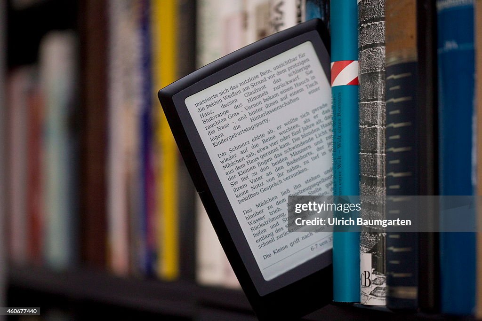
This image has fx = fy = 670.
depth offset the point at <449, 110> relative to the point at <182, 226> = -7.5 inches
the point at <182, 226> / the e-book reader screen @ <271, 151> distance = 8.1 inches
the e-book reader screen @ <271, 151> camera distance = 15.1 inches
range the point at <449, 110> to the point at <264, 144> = 4.2 inches
